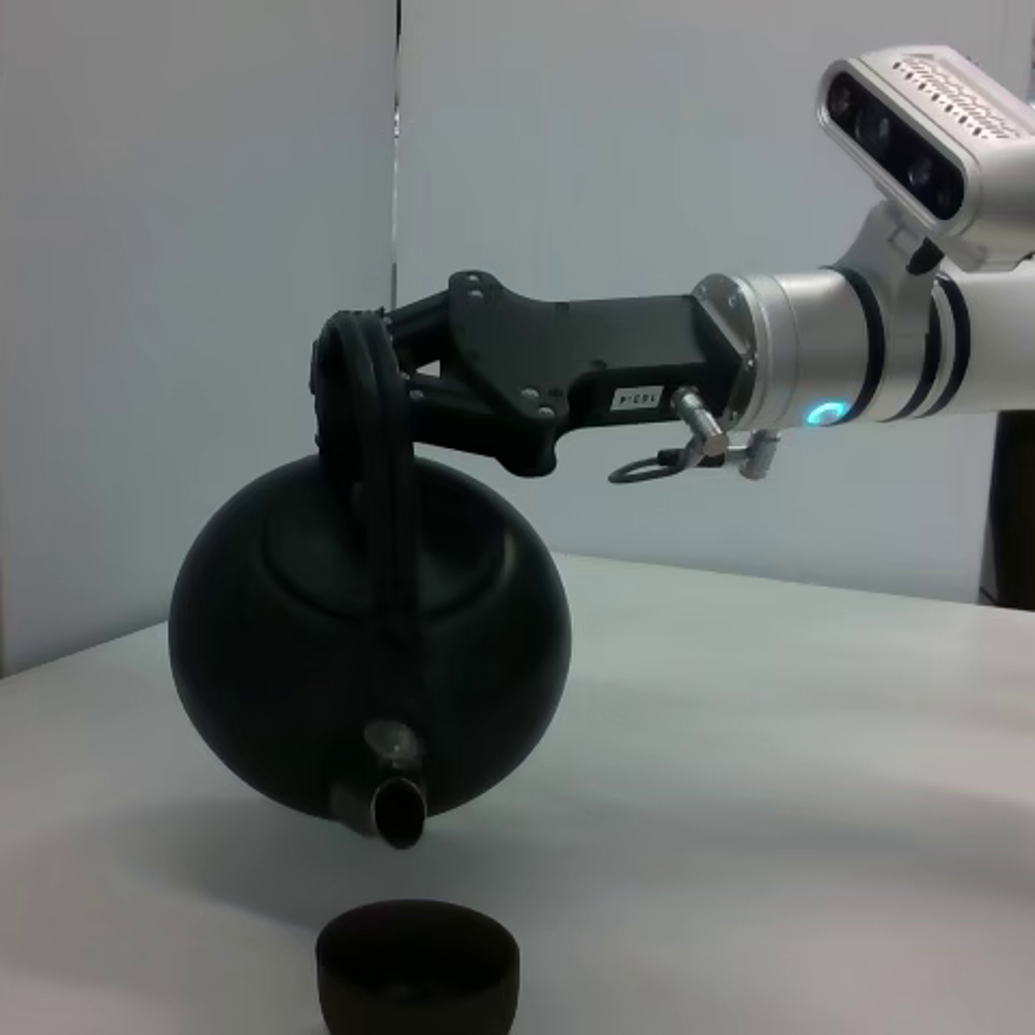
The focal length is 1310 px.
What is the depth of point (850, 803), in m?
0.50
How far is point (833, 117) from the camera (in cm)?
41.7
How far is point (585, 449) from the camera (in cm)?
92.3
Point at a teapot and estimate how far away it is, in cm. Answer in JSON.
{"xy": [367, 635], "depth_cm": 36.1}
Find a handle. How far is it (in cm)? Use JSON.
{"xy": [367, 421], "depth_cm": 36.2}
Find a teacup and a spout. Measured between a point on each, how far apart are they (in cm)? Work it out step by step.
Teacup: pixel (417, 964), depth ~ 34.9 cm
Spout: pixel (389, 803), depth ~ 34.1 cm
Offset in the image plane ~ 4.5 cm
Depth offset = 34.9 - 34.1 = 0.8 cm
Straight-line distance = sqrt(offset in the image plane**2 + depth offset**2) = sqrt(4.5**2 + 0.8**2) = 4.6 cm
